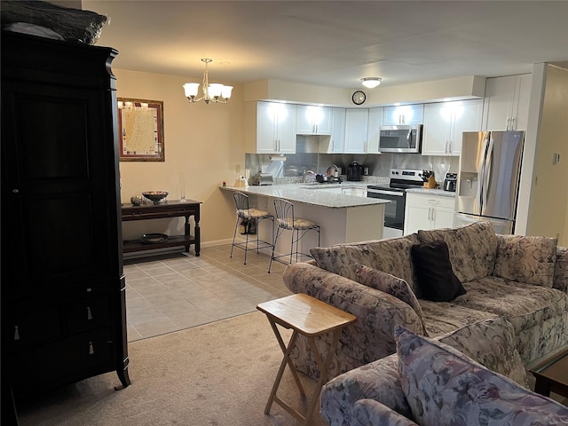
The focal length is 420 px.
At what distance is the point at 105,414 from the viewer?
93.6 inches

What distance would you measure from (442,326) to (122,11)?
2.98 m

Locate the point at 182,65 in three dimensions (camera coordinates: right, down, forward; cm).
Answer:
(-121, -176, 493)

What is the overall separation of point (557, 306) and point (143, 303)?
11.5ft

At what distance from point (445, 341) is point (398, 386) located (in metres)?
0.46

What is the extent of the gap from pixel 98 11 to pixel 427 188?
16.8 feet

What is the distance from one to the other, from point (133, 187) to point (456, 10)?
4.35 m

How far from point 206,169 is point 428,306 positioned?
425cm

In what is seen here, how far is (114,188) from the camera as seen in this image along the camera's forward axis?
244 centimetres

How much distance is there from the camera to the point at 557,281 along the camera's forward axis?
325 cm

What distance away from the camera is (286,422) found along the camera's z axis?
2.32m

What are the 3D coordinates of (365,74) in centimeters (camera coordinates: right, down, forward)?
(105, -178, 535)

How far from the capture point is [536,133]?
4621mm

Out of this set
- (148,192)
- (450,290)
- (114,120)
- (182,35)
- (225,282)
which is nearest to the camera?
(114,120)

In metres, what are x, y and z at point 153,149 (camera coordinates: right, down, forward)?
(-1.78, -0.87, 5.68)

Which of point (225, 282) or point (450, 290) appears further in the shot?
point (225, 282)

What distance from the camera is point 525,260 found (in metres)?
3.31

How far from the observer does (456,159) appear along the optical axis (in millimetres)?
6320

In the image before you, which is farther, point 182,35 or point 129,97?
point 129,97

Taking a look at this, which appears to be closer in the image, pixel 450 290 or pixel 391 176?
pixel 450 290

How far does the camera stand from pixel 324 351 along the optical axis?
2605 millimetres

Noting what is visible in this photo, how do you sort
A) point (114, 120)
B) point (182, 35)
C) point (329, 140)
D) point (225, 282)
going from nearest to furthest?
point (114, 120), point (182, 35), point (225, 282), point (329, 140)

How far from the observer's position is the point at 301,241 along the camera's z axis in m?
5.33
